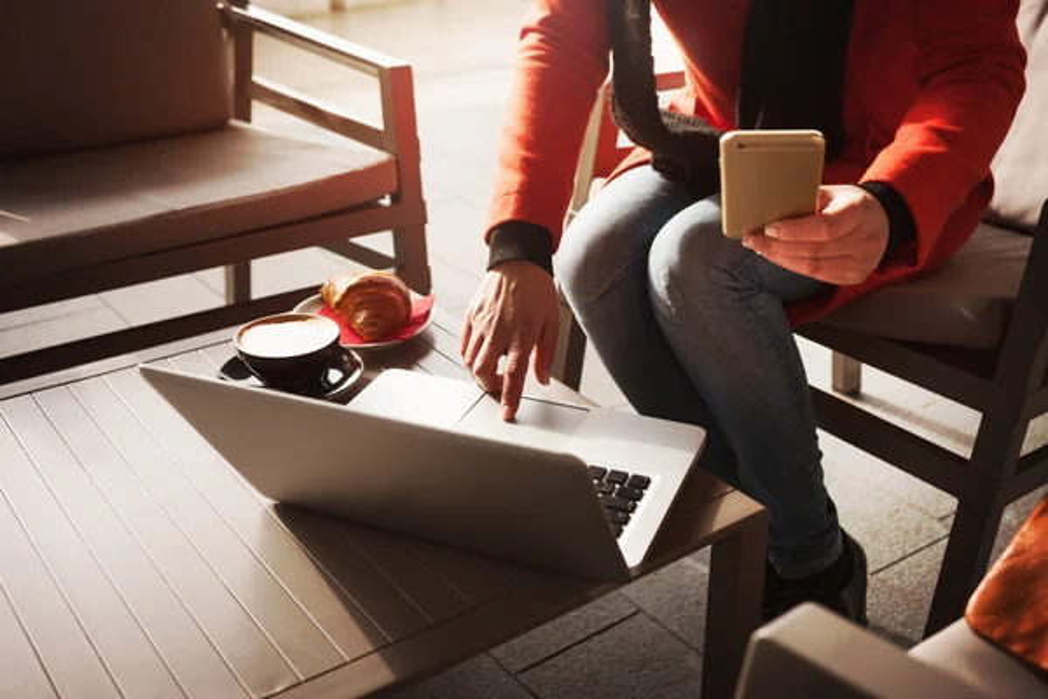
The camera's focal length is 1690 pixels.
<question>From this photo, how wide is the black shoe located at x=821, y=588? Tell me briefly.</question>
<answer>Approximately 0.3 feet.</answer>
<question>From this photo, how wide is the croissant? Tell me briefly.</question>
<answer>About 0.3 feet across.</answer>
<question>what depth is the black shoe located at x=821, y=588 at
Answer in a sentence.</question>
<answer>Its depth is about 6.2 feet.</answer>
